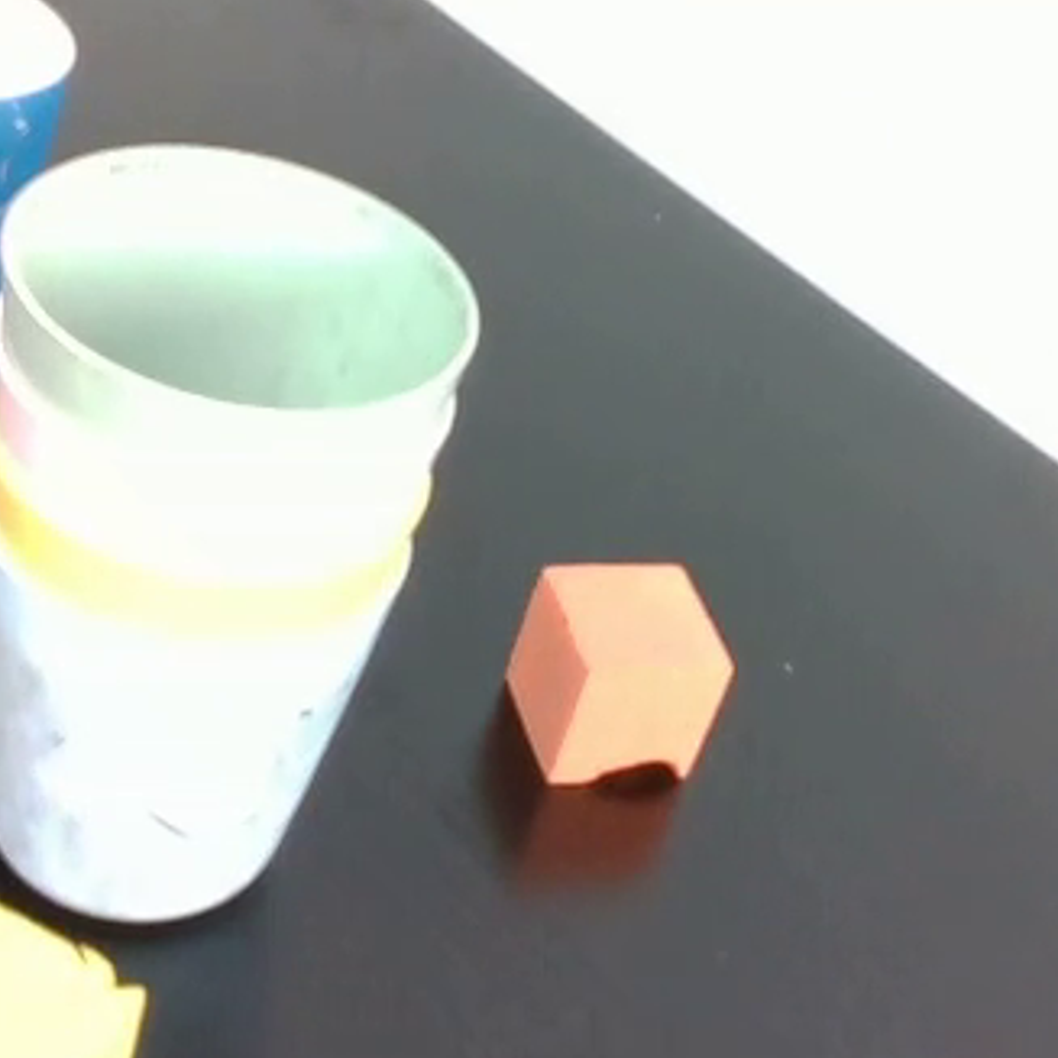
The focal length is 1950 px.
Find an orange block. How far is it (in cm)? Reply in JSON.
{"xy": [622, 668], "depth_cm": 43.1}
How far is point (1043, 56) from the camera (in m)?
0.61
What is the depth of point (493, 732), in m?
0.45
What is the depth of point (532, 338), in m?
0.59
